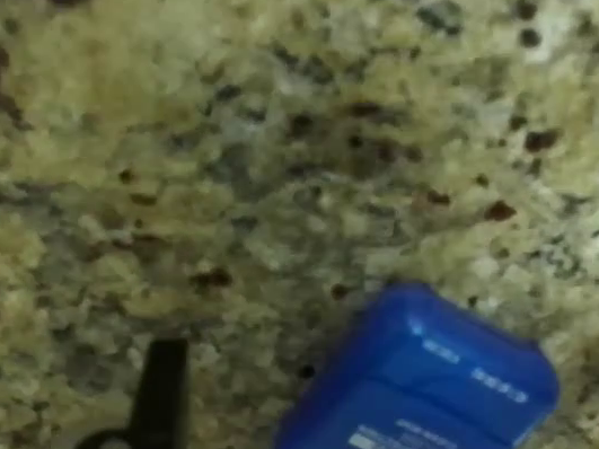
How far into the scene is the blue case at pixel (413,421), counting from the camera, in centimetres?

15.8 centimetres

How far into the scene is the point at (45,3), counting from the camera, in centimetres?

14.2 centimetres

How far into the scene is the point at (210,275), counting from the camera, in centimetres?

16.4 centimetres

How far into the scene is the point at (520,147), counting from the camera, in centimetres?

15.4 centimetres

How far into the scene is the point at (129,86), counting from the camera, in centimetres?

14.8 centimetres

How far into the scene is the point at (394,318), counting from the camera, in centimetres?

15.3 centimetres

